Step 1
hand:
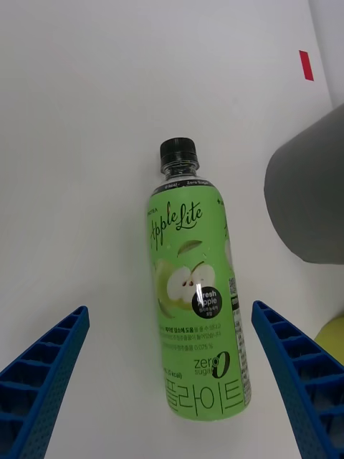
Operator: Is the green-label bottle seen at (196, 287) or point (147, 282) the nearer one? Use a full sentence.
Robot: Of the green-label bottle seen at (196, 287) and point (147, 282), nearest the camera position is the green-label bottle seen at (196, 287).
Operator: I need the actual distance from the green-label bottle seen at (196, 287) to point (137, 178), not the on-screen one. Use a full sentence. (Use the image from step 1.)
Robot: Measured in 3D, the distance from the green-label bottle seen at (196, 287) to point (137, 178) is 0.116 metres.
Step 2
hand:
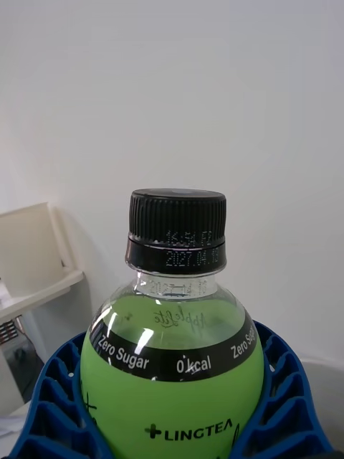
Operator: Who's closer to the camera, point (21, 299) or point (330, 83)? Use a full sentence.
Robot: Measured from the camera, the closer of point (21, 299) and point (330, 83) is point (330, 83).
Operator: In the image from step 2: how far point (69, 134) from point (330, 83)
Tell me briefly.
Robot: Point (69, 134) and point (330, 83) are 0.535 metres apart.
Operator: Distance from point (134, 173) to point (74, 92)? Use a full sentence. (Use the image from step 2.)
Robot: Measured point to point, point (74, 92) and point (134, 173) are 0.222 metres apart.
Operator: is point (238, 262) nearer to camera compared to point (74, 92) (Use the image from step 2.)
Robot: yes
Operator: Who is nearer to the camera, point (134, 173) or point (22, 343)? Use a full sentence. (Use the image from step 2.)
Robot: Out of point (134, 173) and point (22, 343), closest to the camera is point (134, 173).
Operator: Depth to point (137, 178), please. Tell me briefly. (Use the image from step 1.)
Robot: From the lens, point (137, 178) is about 0.254 metres away.
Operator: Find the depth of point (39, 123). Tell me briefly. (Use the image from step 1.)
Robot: Point (39, 123) sits 0.225 metres from the camera.
